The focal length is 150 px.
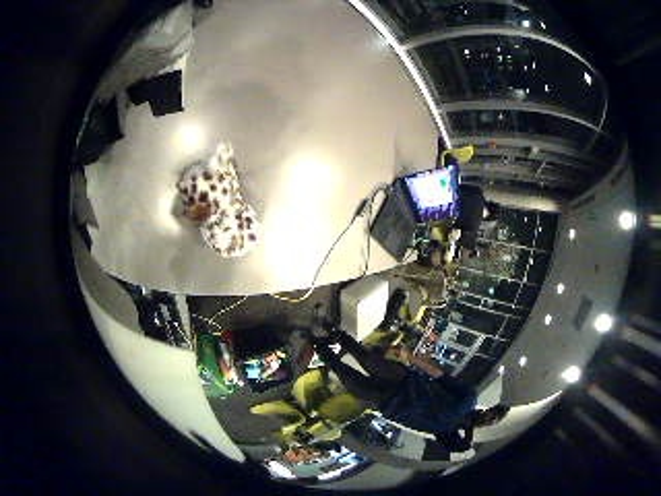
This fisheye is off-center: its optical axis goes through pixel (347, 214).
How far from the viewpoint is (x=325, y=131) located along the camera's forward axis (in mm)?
351

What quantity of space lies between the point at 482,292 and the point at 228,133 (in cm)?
732.0

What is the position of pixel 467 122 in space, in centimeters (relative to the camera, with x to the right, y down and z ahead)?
(239.3, -173.0, 243.0)

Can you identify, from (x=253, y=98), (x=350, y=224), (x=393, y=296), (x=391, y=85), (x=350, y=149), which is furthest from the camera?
(x=393, y=296)

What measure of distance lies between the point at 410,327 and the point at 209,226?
3782 millimetres

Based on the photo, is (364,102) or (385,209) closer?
(364,102)

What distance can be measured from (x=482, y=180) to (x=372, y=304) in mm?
4707

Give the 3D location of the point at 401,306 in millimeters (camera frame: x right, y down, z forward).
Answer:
(877, 1711, 2317)

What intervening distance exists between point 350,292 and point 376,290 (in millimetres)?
255

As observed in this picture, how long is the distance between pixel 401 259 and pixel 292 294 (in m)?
0.890

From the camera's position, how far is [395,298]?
2.369 meters

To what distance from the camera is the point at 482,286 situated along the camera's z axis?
426.3 centimetres

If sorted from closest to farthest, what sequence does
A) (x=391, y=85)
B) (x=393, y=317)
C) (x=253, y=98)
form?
(x=253, y=98), (x=391, y=85), (x=393, y=317)

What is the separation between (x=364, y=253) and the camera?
1.755 feet

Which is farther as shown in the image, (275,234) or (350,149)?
(350,149)

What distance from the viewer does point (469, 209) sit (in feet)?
3.815

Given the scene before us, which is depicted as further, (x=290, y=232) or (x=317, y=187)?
(x=317, y=187)

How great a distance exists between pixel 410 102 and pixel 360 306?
150.1 cm

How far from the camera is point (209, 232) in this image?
16.0 cm

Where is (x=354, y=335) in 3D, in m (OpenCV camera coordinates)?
(0.034, 1.280, 1.269)

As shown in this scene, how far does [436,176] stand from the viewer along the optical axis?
540 mm

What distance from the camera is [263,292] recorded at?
288 millimetres

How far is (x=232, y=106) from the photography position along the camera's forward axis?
19.8 cm
